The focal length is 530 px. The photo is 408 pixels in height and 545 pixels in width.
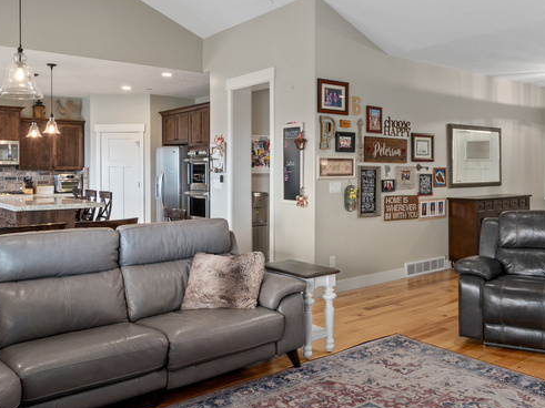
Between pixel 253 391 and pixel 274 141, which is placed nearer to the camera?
pixel 253 391

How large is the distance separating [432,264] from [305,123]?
97.9 inches

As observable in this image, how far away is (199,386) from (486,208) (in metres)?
4.50

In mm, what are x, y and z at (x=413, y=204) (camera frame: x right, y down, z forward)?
(1683, 0, 6084)

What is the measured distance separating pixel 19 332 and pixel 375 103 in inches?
159

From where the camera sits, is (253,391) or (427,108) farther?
(427,108)

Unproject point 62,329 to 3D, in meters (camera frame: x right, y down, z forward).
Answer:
(-1.13, 0.68, 3.13)

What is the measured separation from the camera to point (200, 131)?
769 centimetres

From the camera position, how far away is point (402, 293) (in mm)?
5352

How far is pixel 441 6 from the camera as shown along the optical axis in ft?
15.3

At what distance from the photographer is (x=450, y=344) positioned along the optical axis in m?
3.82

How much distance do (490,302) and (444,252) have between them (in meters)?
2.94

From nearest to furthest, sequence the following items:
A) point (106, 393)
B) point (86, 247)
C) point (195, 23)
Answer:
point (106, 393) → point (86, 247) → point (195, 23)

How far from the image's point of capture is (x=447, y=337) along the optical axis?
397 cm

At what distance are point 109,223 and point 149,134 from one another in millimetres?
5180

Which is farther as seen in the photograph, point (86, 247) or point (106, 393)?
point (86, 247)

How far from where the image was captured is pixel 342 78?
17.5 ft

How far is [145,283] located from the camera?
345 cm

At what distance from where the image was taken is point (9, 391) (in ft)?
8.16

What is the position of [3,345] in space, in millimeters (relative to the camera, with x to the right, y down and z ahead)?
(-1355, 713, 2983)

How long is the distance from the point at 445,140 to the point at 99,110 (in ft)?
19.6

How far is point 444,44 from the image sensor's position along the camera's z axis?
5.35m

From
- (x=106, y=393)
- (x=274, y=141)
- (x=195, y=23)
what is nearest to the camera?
(x=106, y=393)
